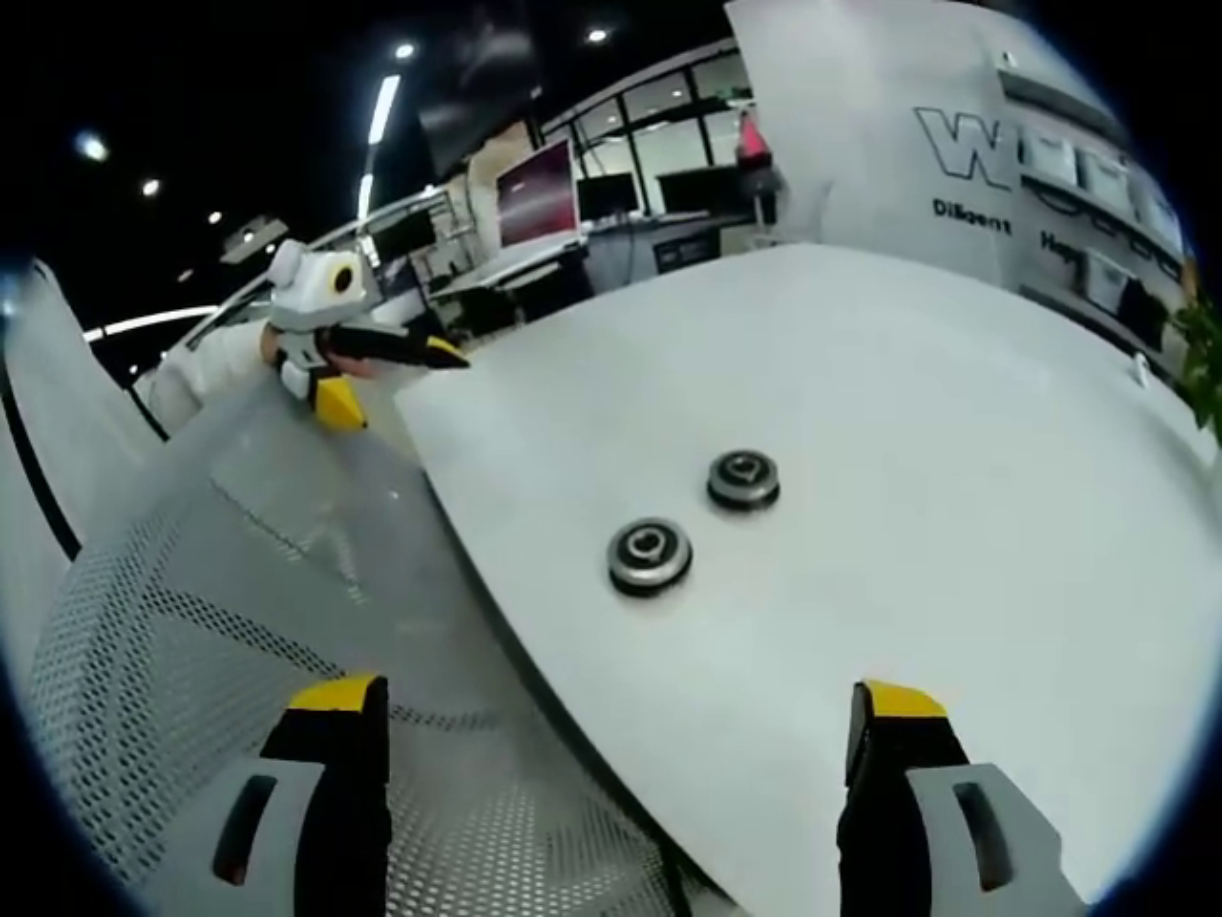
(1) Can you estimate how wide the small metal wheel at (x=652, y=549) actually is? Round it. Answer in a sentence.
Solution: That'd be about 0.04 metres.
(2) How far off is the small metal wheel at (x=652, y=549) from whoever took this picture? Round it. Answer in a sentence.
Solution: It's 0.20 metres away.
